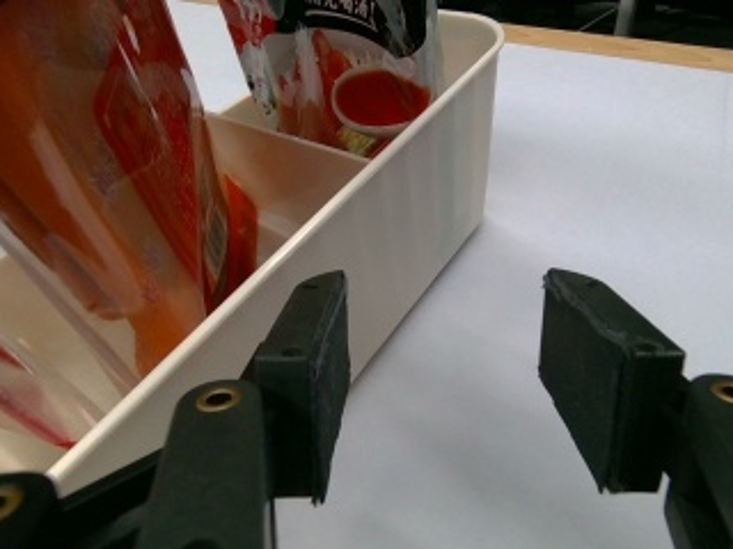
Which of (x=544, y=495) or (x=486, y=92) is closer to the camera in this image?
(x=544, y=495)

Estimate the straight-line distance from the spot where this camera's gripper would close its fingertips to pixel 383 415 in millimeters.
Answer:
91

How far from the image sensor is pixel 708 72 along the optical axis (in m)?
0.31

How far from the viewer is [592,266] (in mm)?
218

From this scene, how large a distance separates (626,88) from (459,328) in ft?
0.72

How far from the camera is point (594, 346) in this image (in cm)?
7.7

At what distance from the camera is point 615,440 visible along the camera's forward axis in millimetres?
72

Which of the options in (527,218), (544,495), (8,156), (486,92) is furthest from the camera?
(527,218)

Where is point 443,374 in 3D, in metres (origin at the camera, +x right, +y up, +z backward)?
(0.031, -0.039, -0.195)

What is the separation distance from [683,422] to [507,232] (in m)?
0.18

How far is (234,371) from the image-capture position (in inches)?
4.03

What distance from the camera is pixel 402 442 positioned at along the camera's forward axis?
180 millimetres

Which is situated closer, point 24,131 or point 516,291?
point 24,131

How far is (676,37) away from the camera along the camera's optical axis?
1631 mm

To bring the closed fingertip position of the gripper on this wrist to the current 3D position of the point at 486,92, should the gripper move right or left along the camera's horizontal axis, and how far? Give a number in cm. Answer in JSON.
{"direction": "right", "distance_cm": 2.8}

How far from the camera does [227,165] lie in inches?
10.40

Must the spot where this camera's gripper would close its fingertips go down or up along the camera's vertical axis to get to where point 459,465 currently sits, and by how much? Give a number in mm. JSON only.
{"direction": "down", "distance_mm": 60}

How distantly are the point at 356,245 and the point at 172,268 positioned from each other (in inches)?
2.33

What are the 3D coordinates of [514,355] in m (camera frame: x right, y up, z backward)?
(0.059, -0.033, -0.195)

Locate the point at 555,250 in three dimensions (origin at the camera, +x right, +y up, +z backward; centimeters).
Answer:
(8.9, 1.1, -22.8)

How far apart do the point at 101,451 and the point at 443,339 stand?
13.7 centimetres

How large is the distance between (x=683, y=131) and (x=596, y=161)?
2.30 inches

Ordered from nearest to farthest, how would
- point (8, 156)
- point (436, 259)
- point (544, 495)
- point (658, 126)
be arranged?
1. point (8, 156)
2. point (544, 495)
3. point (436, 259)
4. point (658, 126)

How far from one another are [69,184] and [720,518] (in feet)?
0.36

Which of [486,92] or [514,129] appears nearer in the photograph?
[486,92]

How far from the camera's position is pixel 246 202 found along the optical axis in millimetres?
266

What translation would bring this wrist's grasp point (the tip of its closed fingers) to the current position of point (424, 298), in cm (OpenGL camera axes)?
(0.9, -0.4, -11.1)
